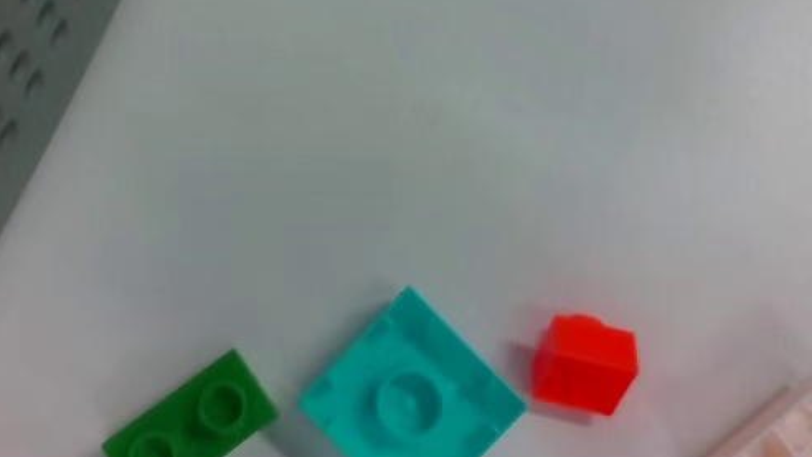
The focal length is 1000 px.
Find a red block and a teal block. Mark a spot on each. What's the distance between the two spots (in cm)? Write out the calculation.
Red block: at (585, 365), depth ≈ 19.0 cm
Teal block: at (411, 411), depth ≈ 19.3 cm
Gap across the image ≈ 3.3 cm
Depth gap = 19.3 − 19.0 = 0.3 cm
Total distance = √(gap across the image² + depth gap²) = √(3.3² + 0.3²) = 3.3 cm
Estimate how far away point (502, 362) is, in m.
0.20
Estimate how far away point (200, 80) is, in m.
0.22
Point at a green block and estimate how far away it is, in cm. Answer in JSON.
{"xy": [188, 446], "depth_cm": 19.2}
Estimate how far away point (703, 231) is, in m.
0.21
